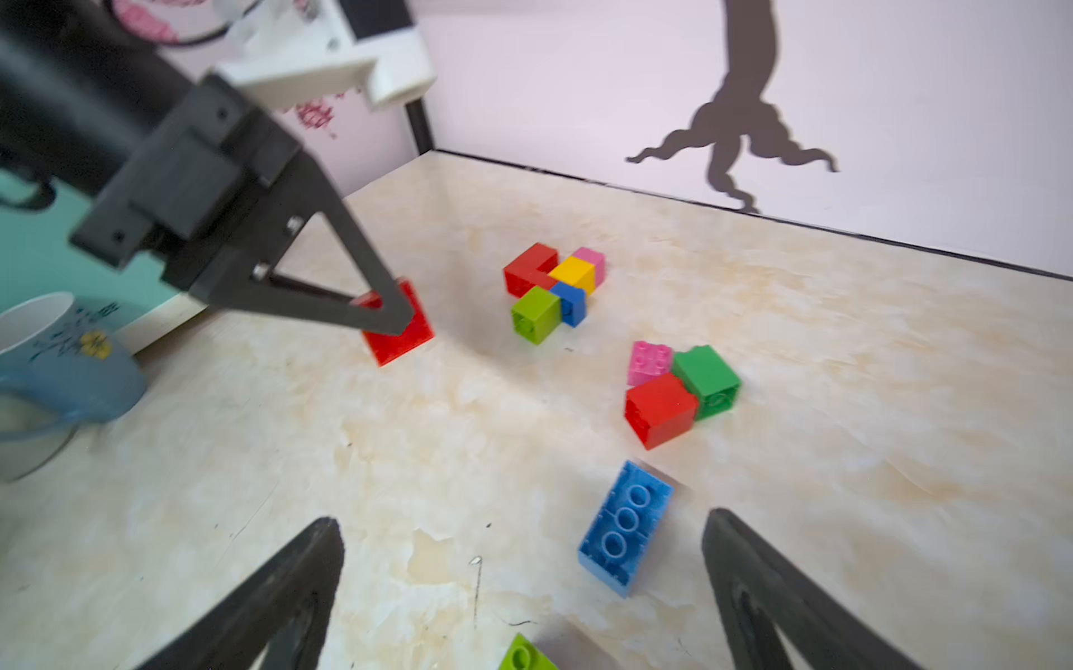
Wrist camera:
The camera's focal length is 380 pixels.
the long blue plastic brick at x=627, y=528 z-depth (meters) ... 0.233
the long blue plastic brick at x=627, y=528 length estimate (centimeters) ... 6.8
